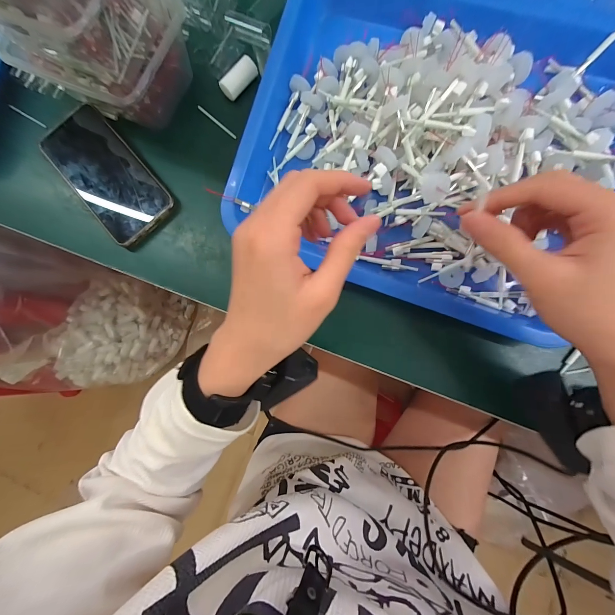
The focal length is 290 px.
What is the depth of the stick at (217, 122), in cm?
32.3
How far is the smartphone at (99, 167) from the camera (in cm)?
32.0
